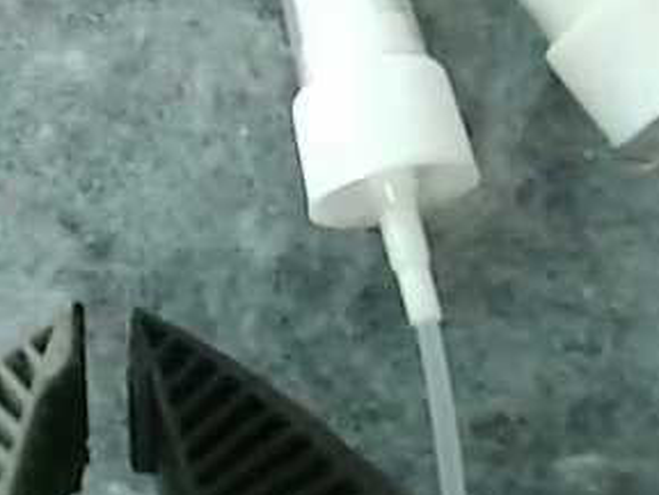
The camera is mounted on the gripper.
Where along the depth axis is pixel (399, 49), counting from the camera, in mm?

128 mm

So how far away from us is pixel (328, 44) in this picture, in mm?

131 mm

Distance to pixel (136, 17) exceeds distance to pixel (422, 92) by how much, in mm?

21 mm

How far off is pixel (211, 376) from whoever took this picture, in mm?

120 mm

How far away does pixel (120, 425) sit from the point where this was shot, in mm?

137 mm

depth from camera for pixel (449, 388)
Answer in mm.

138 mm

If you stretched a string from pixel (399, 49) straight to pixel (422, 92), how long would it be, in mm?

7 mm

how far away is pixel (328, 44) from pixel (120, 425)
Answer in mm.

57 mm

